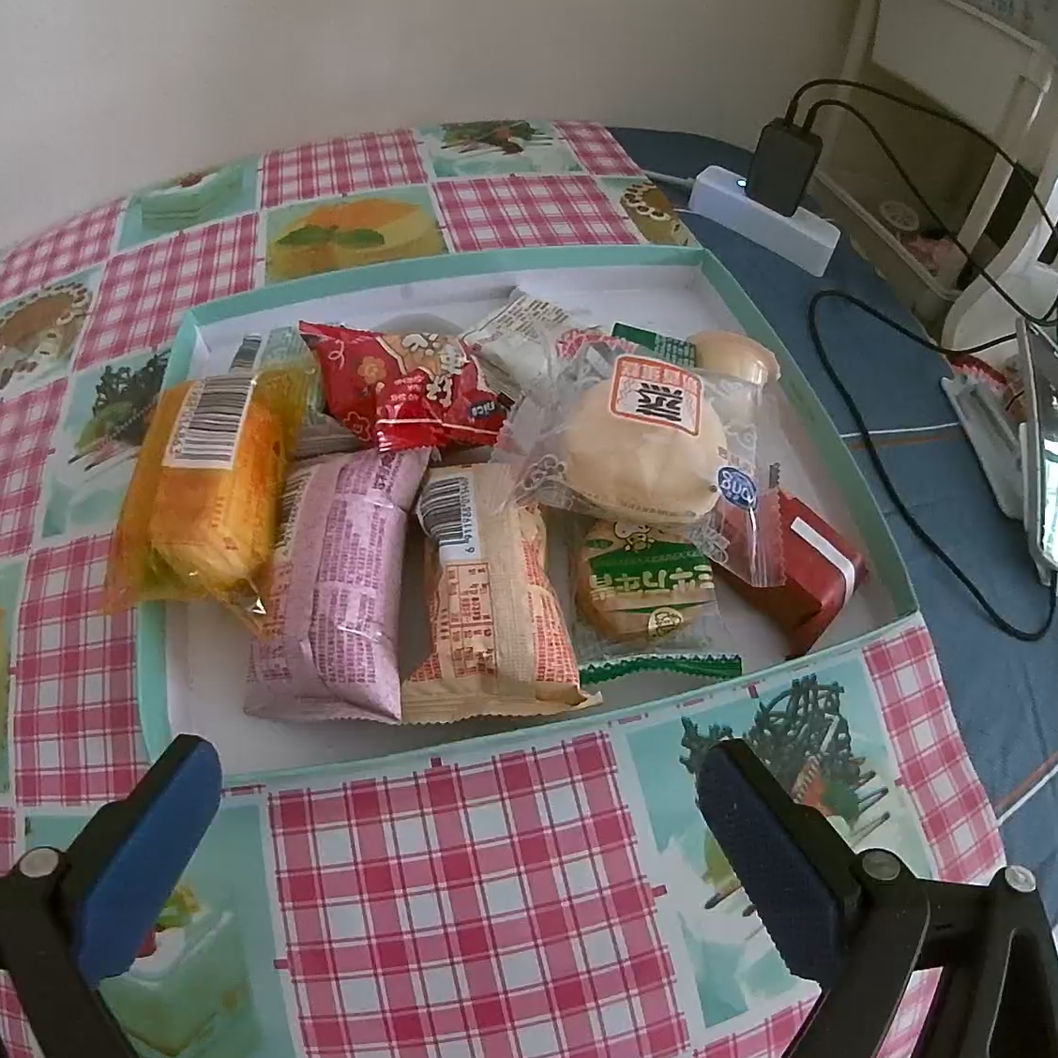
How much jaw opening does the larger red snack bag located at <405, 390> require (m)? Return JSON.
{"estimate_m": 0.069}
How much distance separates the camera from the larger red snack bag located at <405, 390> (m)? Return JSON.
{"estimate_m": 0.189}
